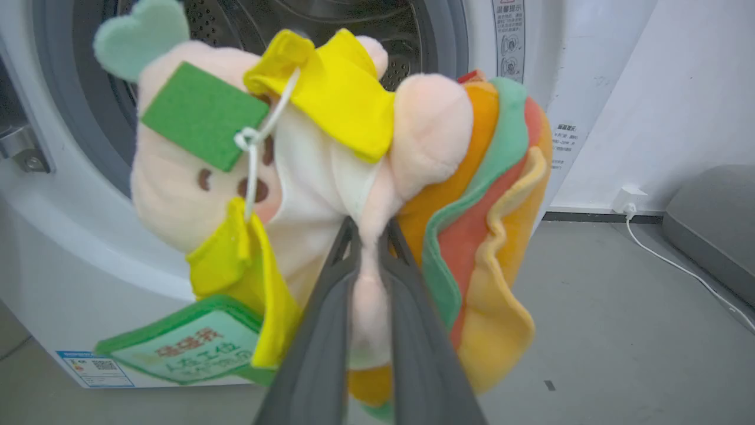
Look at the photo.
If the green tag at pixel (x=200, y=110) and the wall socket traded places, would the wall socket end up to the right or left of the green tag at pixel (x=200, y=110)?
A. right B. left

B

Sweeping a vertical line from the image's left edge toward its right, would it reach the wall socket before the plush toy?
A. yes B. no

B

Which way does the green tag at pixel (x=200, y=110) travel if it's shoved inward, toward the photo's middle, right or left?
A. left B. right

B

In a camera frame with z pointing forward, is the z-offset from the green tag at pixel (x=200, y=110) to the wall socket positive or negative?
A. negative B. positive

B

